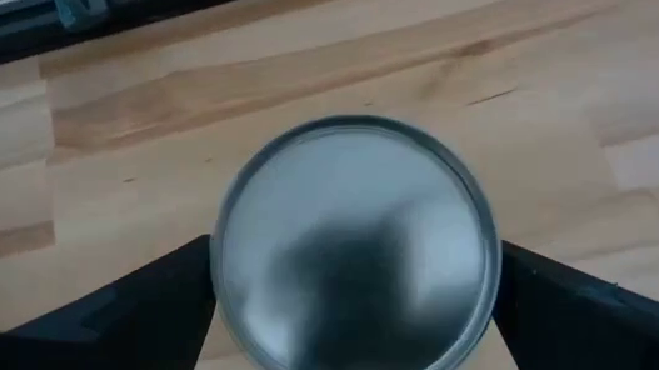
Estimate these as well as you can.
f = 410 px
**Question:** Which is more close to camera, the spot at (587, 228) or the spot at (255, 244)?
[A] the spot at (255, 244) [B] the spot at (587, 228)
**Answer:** A

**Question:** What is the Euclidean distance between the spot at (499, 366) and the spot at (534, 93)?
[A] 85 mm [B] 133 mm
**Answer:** B

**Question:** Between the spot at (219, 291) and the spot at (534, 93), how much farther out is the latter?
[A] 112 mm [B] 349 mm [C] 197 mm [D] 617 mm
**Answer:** A

